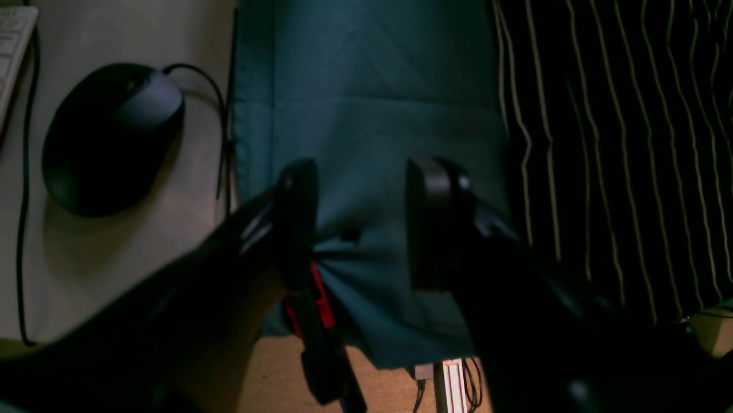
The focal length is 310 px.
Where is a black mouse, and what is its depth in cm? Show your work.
Pixel: (110, 138)
Edge pixels: (71, 212), (146, 66)
Size in pixels = sqrt((146 - 71)^2 + (212 - 66)^2) = 164 px
True size: about 10.9 cm
Depth = focal length * true size / size in pixels = 310 * 10.9 / 164 = 20.6 cm
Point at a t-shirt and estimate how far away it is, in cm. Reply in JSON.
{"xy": [619, 143], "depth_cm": 26.9}
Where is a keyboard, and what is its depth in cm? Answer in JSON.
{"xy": [14, 47], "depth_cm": 21.7}
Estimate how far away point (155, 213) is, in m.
0.222
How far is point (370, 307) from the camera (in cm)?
22.8
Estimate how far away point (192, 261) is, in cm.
6.6
